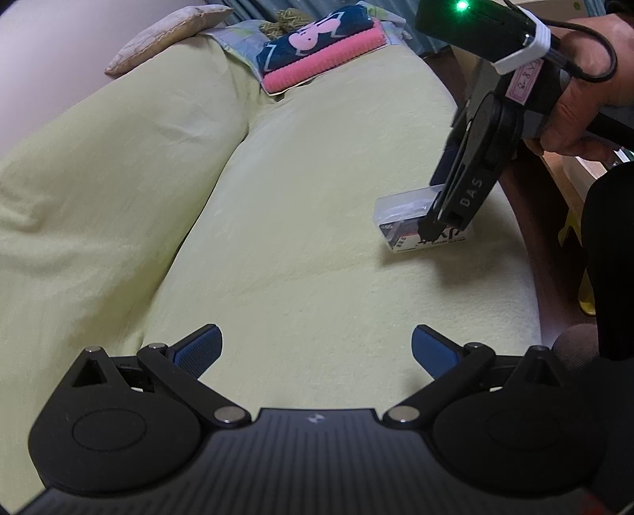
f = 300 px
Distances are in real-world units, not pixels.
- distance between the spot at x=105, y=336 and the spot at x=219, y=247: 264 millimetres
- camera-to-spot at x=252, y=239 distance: 471 millimetres
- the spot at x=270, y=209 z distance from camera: 494 millimetres
